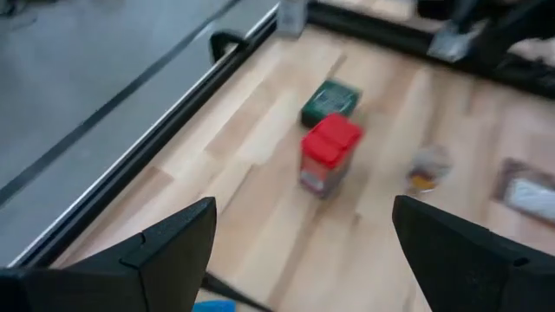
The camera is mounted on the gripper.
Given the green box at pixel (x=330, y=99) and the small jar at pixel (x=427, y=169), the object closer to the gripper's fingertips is the small jar.
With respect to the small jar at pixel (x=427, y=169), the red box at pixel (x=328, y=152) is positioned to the left in the frame.
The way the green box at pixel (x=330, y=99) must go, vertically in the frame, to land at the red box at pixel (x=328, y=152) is down.
